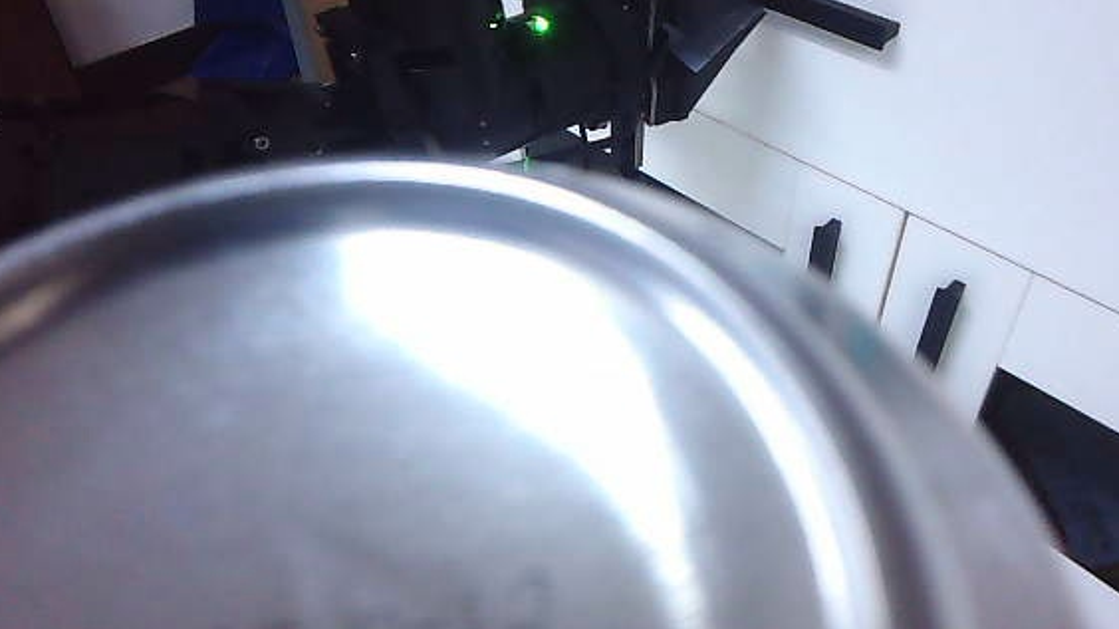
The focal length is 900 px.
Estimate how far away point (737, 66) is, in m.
0.526
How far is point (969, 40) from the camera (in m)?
0.414
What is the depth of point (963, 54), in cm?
41.9
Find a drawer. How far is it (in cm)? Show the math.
Location: (935, 260)
Edges: (888, 296), (1003, 344)
Span in the image = sqrt((1003 - 888)^2 + (344 - 296)^2) = 125 px
True span ≈ 6.7 cm
Distance = focal length * true span / span in the image = 900 * 6.7 / 125 = 48.2 cm
